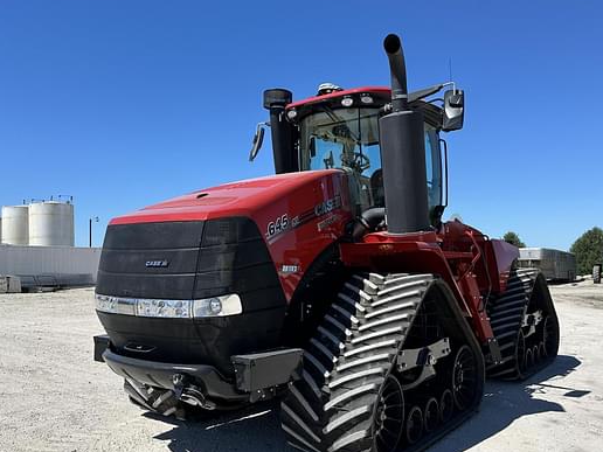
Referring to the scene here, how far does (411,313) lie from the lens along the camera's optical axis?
4.30 meters

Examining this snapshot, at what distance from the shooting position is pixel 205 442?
15.9 ft

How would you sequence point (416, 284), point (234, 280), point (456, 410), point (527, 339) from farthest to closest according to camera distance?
point (527, 339) > point (456, 410) > point (416, 284) > point (234, 280)

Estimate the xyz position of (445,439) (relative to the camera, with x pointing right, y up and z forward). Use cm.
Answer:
(123, -182, 482)

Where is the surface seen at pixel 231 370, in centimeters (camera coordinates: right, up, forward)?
(-47, -99, 390)

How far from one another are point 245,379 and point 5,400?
13.2ft

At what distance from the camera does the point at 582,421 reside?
18.0 feet

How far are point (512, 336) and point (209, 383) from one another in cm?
449

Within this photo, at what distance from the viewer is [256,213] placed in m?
4.02

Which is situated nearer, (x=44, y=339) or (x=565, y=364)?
(x=565, y=364)

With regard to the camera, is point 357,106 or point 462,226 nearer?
point 357,106

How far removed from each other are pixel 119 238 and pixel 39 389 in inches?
136

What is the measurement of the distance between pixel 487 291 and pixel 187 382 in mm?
4792

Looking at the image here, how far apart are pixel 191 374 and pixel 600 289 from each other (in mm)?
31606

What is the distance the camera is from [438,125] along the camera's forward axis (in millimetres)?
6346

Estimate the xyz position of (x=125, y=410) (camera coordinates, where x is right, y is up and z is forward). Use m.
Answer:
(-1.78, -1.87, 5.81)

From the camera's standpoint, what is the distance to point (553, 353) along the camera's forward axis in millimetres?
8797

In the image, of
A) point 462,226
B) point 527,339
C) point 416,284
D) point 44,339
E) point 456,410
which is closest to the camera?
point 416,284

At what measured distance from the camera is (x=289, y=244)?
4.27 m

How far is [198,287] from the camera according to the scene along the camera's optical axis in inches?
152

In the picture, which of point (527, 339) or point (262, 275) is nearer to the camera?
point (262, 275)

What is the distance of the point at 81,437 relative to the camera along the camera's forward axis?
4.99m

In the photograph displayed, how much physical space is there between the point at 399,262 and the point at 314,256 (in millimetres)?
938
